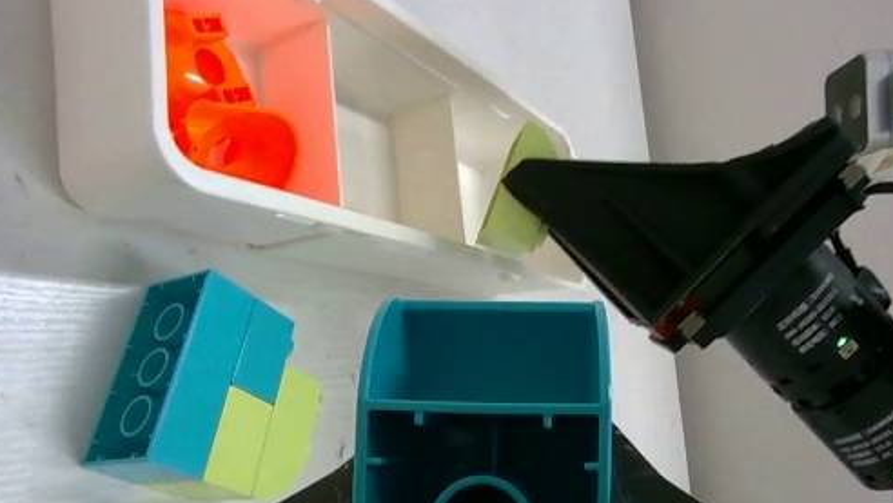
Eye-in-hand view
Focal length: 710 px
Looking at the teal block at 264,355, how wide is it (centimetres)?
1.6cm.
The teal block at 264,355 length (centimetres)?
3.1cm.
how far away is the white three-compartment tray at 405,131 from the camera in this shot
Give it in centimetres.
35.7cm.
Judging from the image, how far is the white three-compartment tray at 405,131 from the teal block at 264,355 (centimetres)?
16.6cm.
